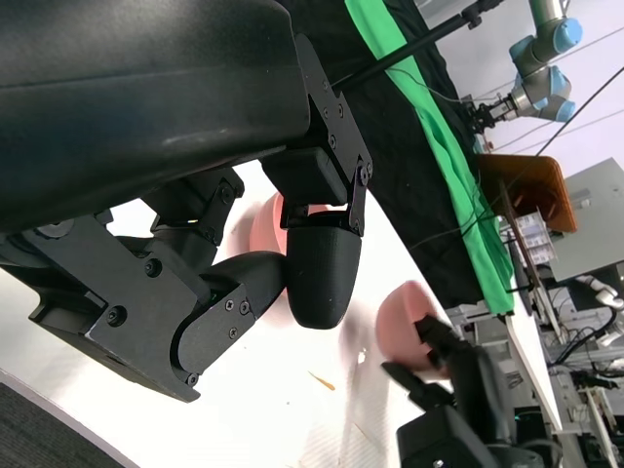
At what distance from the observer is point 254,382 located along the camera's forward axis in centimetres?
31.8

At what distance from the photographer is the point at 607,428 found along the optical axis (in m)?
3.023

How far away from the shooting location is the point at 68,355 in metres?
0.211

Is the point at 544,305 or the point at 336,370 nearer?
the point at 336,370

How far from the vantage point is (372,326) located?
0.531 meters

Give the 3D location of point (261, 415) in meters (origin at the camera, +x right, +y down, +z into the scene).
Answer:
(-0.045, 0.148, 0.313)

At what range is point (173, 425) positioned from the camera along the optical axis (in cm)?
24.7

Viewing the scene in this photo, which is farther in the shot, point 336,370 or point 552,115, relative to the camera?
point 552,115

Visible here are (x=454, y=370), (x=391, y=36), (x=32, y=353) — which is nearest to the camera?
(x=32, y=353)

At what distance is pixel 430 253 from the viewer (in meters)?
1.041

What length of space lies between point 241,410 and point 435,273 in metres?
0.869

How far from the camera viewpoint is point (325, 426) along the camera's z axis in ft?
1.224

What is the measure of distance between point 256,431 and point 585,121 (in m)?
2.245

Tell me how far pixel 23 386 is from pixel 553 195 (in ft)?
3.923

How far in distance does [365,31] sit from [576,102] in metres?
1.644

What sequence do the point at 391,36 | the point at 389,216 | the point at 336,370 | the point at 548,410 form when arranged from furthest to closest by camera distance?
1. the point at 548,410
2. the point at 389,216
3. the point at 391,36
4. the point at 336,370

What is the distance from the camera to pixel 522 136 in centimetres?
174.4

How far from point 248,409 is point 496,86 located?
1.948m

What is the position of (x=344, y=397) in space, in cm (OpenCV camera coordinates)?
(3.0, 17.8, 41.9)

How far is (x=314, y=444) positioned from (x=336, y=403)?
5.8cm

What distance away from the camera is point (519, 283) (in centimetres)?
129.1

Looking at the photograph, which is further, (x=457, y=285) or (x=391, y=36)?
(x=457, y=285)

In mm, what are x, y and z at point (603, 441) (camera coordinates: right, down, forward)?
(2152, 1563, 2886)
